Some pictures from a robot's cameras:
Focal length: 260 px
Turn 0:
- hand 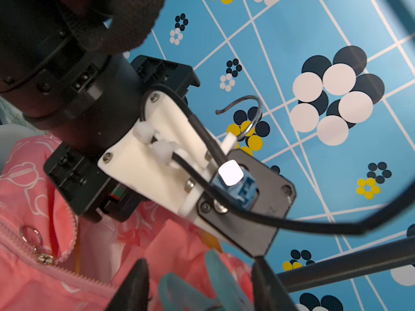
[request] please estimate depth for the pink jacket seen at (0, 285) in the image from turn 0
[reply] 181 millimetres
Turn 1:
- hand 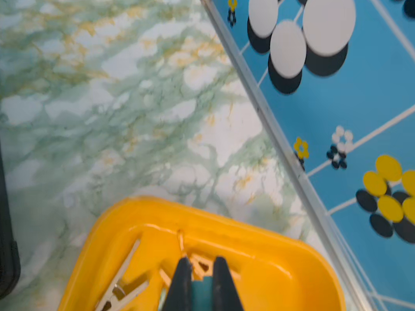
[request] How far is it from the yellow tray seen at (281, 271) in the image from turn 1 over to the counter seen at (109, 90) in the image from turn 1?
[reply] 312 millimetres
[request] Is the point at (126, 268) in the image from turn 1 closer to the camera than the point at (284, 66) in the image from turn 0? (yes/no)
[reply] Yes
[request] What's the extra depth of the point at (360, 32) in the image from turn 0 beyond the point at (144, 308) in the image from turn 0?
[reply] 383 millimetres
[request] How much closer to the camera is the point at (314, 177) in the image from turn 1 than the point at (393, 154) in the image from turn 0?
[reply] 84 millimetres
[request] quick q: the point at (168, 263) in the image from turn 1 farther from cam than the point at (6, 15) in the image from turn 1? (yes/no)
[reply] No
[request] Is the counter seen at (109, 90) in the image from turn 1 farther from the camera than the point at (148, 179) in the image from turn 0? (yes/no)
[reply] Yes
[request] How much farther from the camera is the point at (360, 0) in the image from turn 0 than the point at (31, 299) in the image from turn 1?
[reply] 205 millimetres
